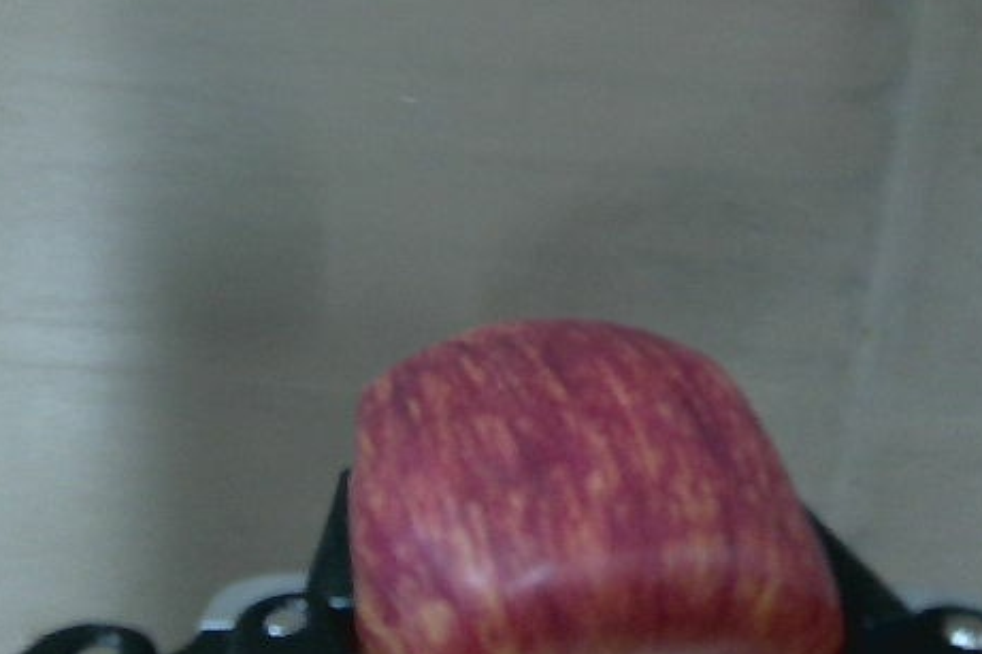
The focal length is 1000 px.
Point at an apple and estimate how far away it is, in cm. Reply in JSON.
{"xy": [584, 540], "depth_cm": 10.5}
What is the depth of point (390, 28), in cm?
23.7
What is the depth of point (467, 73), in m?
0.238
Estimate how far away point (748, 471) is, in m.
0.116
